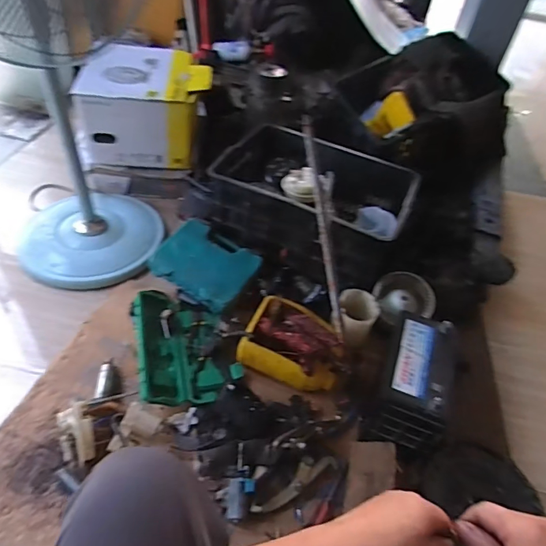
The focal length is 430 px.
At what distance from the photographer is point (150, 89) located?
4.109 feet

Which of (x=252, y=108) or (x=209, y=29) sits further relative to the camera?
(x=209, y=29)

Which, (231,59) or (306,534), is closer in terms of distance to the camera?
(306,534)

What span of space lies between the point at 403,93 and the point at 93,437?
52.81 inches

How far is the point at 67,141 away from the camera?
105.7 cm

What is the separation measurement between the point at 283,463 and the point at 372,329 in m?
0.37

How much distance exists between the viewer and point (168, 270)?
3.524 feet

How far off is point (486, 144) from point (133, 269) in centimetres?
119.1

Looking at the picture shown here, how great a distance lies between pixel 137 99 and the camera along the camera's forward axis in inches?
48.01

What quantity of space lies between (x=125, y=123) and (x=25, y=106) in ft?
2.53

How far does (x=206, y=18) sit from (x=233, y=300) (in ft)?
3.75

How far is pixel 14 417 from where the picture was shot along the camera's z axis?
2.857 feet

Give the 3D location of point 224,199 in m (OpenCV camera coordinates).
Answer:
(-0.129, -0.195, 1.139)

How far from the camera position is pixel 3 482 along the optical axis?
31.33 inches

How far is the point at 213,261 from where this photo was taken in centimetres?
110.8

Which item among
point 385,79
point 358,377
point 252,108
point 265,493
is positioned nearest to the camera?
point 265,493

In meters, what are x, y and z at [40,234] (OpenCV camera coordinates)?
(-0.653, -0.109, 1.209)

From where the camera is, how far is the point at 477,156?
1.43 metres

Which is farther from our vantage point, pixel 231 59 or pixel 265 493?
pixel 231 59

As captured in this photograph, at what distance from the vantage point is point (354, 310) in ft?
3.46

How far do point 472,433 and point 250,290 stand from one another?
0.62 m

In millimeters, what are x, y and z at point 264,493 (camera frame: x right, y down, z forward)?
(-16, 411, 802)

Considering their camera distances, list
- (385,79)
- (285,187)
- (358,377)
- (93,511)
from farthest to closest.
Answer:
(385,79)
(285,187)
(358,377)
(93,511)
